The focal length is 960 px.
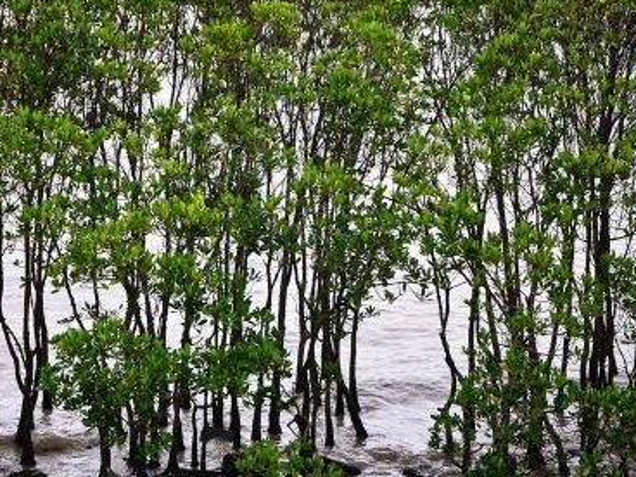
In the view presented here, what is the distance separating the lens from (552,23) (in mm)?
10900

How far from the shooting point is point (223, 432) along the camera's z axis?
36.6 feet

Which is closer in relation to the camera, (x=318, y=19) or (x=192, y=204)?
(x=192, y=204)

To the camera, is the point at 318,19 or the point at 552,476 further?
the point at 318,19

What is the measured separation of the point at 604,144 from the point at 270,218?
332 cm

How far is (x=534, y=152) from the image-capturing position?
11192mm

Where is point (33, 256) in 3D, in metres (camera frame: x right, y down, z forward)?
(-3.06, 0.19, 10.15)

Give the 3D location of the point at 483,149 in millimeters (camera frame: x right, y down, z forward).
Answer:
(1530, -828, 9138)

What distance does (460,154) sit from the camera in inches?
382

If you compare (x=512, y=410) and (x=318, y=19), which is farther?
(x=318, y=19)

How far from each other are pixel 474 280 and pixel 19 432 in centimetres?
530

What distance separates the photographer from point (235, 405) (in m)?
10.5

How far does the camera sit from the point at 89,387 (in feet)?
26.7

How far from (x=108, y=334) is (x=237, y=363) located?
1.17 m

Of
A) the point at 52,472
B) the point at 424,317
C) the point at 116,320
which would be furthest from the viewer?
the point at 424,317

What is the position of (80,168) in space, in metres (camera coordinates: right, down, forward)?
(-2.27, -0.67, 9.06)

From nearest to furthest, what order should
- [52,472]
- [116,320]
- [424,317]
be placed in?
[116,320]
[52,472]
[424,317]

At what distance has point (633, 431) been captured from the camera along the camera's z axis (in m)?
8.26

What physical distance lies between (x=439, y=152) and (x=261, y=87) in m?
2.03

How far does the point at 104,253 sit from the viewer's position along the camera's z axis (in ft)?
29.7

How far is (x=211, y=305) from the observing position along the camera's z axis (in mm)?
8486

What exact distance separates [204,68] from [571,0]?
13.1 feet

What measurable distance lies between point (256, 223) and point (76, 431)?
4.12 meters
